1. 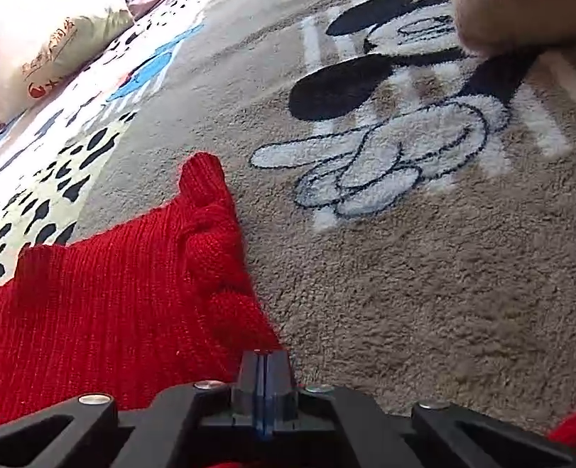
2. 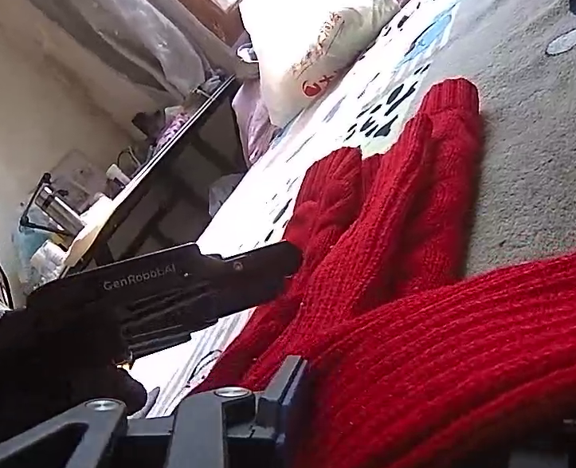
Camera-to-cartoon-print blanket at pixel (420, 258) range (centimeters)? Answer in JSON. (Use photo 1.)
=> {"estimate_cm": 17.5}
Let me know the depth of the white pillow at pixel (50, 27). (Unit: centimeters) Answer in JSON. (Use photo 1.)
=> {"estimate_cm": 96.7}
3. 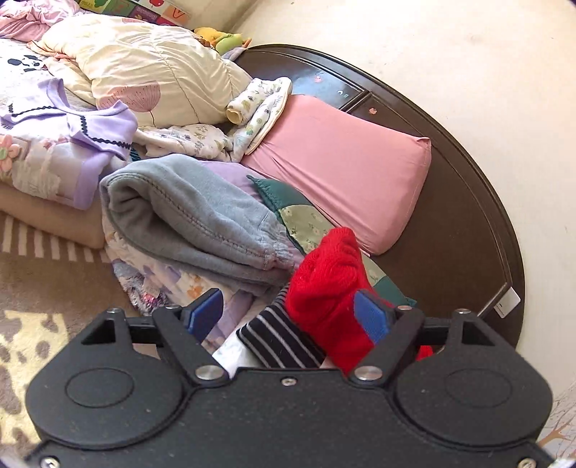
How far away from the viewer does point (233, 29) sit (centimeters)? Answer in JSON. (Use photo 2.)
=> {"estimate_cm": 204.9}
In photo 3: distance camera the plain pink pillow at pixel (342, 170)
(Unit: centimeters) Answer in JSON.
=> {"estimate_cm": 72.3}
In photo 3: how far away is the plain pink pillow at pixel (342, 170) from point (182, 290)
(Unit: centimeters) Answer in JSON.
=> {"estimate_cm": 56.8}
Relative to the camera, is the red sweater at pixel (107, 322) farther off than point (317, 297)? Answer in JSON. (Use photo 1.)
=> {"estimate": true}
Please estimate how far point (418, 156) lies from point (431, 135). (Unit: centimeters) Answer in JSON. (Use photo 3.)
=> {"estimate_cm": 15.8}
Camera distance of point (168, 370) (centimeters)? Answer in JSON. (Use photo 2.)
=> {"estimate_cm": 54.7}
